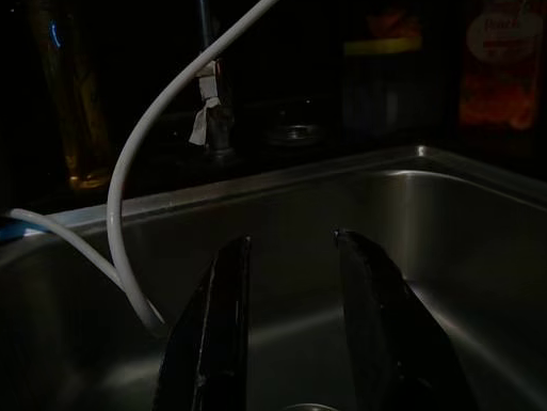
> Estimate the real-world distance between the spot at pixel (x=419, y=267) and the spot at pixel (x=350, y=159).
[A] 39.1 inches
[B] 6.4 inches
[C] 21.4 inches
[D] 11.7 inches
B
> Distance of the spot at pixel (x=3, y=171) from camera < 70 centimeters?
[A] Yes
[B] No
A
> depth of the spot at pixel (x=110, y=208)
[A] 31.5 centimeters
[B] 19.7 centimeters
A
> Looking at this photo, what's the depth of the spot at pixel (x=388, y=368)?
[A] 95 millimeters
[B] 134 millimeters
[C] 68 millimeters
C
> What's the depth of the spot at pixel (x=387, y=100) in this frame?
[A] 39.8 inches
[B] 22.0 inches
B
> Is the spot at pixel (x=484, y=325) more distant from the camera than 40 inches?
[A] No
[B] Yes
A
